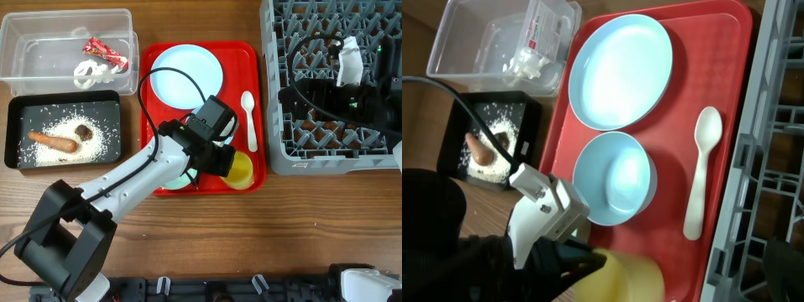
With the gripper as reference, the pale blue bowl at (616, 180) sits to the left.
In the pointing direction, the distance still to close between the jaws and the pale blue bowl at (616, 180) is 265 mm.
